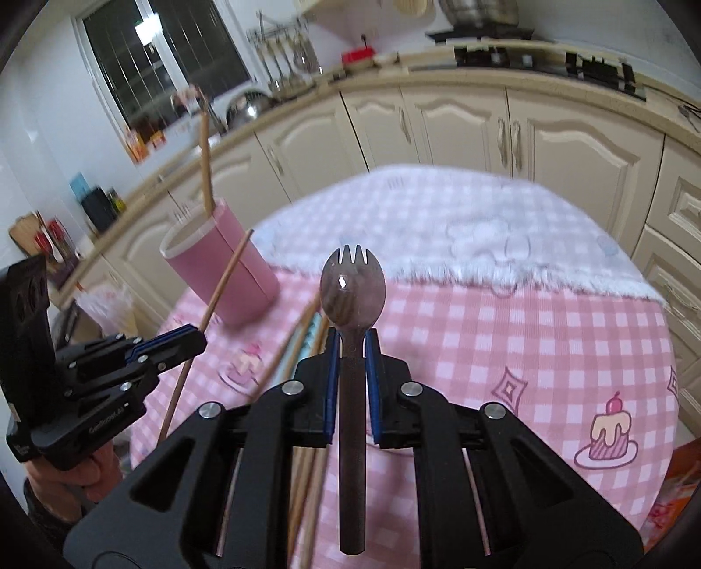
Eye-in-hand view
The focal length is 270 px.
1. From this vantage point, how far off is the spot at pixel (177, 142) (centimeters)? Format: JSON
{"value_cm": 121.2}
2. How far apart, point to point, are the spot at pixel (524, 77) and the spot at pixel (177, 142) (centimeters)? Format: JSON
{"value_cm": 166.2}
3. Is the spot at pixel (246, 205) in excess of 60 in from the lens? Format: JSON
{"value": false}
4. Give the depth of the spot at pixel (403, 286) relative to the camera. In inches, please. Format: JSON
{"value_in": 9.1}
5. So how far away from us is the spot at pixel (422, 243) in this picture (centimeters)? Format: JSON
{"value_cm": 25.7}
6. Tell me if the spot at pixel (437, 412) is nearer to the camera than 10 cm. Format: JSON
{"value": true}
